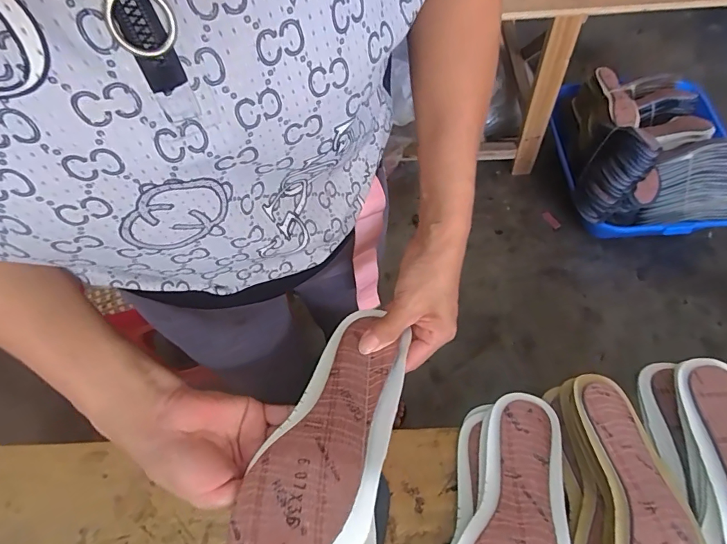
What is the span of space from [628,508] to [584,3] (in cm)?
87.6

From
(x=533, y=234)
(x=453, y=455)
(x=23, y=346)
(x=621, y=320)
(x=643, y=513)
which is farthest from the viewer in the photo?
(x=533, y=234)

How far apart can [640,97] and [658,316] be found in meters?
0.790

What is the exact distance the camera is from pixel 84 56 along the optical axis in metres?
0.149

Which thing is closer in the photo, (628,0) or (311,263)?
(311,263)

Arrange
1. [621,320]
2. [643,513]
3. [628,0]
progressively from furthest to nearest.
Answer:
[621,320] → [628,0] → [643,513]

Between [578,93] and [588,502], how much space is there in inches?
58.46

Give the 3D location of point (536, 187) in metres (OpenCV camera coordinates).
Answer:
(0.621, -0.297, 1.545)

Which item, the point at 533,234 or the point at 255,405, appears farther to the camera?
the point at 533,234

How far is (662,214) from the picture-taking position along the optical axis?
1.302 meters

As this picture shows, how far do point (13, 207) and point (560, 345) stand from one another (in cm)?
139.6

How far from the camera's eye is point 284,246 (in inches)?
11.23

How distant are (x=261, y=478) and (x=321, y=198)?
20.0 cm

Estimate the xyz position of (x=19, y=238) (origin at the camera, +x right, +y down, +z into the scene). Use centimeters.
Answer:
(-14.7, -1.4, 19.9)

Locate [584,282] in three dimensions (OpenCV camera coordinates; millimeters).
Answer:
(710, 38, 1362)

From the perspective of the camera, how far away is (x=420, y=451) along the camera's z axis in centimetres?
48.0

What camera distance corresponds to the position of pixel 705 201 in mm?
1249

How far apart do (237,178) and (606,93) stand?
1.534 m

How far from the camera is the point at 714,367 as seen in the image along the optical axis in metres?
0.445

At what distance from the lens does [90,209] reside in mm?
190

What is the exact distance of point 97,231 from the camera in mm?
203

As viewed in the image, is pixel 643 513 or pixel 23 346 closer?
pixel 23 346

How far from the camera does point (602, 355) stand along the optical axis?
4.192 feet
